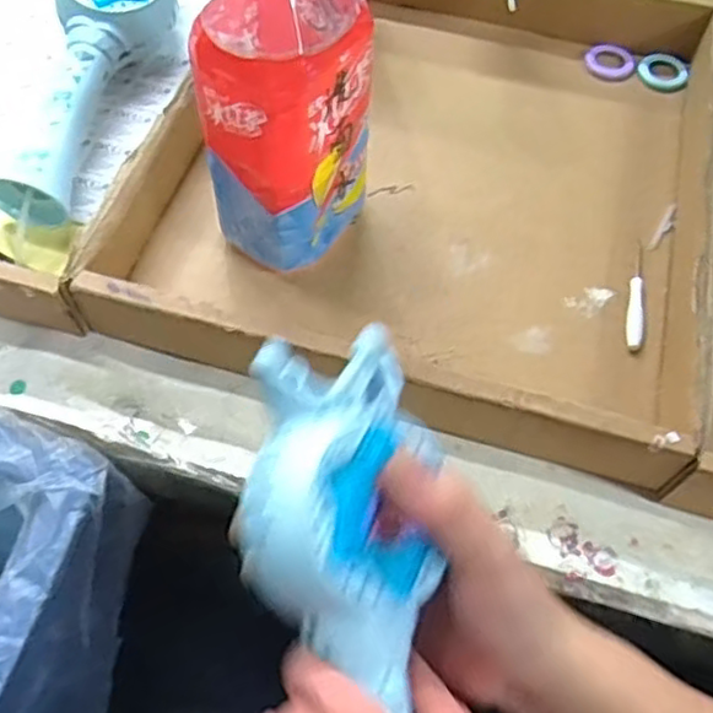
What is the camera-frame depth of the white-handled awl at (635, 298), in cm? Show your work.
Edges: (638, 245), (637, 353)
Actual size across the view ≈ 6.9 cm
Size in the image = √((638 - 637)² + (353 - 245)²) = 108 px
Focal length ≈ 780 px
Depth = focal length × actual size / size in the image = 780 × 6.9 / 108 = 49.8 cm
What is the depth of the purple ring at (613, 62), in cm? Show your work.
Edges: (583, 62), (636, 62)
Actual size across the view ≈ 4.2 cm
Size in the image = 636 - 583 = 53 px
Depth = focal length × actual size / size in the image = 780 × 4.2 / 53 = 61.8 cm
